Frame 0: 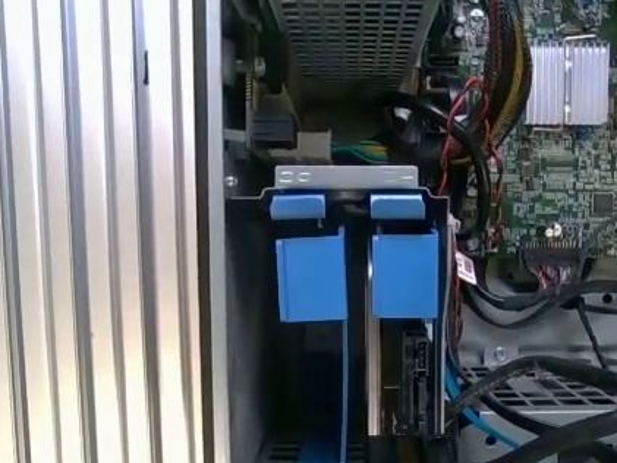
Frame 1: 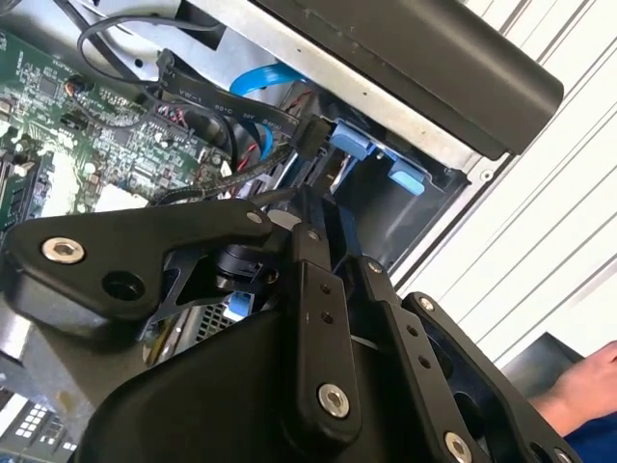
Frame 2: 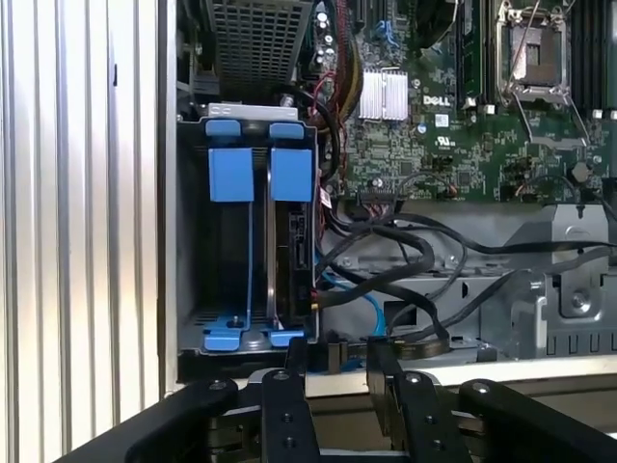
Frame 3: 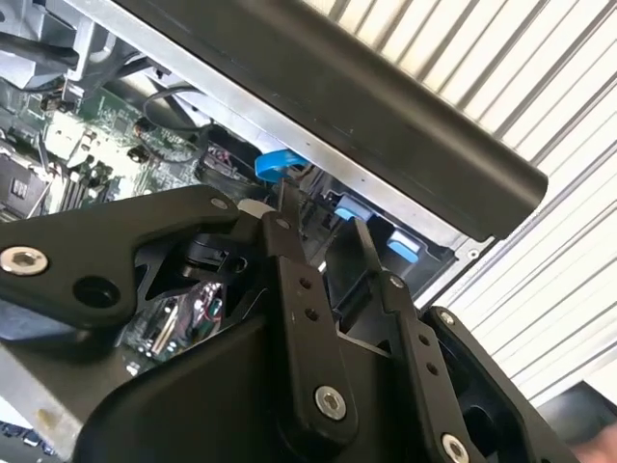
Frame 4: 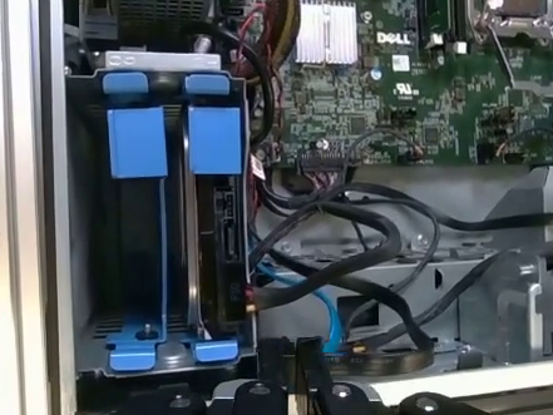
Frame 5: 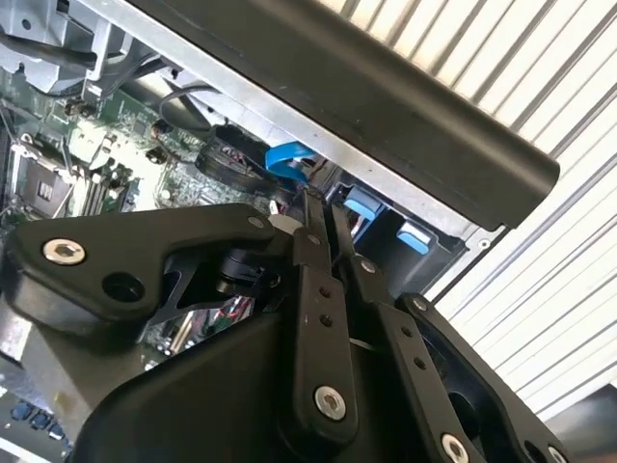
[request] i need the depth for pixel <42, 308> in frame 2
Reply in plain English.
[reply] Seen from the camera, pixel <42, 308> in frame 2 lies at a depth of 313 mm.
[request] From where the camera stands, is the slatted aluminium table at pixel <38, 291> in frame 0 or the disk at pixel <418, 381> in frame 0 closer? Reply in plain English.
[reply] Of the slatted aluminium table at pixel <38, 291> in frame 0 and the disk at pixel <418, 381> in frame 0, the camera is closer to the disk.
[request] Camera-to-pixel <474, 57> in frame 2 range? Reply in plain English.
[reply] The camera is separated from pixel <474, 57> in frame 2 by 333 mm.
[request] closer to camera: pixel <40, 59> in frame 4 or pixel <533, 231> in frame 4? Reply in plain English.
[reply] Looking at pixel <40, 59> in frame 4 and pixel <533, 231> in frame 4, the camera sits closer to pixel <40, 59> in frame 4.
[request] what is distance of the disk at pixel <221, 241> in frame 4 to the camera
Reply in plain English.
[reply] The range from the camera to the disk at pixel <221, 241> in frame 4 is 198 mm.
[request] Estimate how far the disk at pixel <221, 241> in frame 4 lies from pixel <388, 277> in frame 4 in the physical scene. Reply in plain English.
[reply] Going straight from pixel <388, 277> in frame 4 to the disk at pixel <221, 241> in frame 4 covers 116 mm.
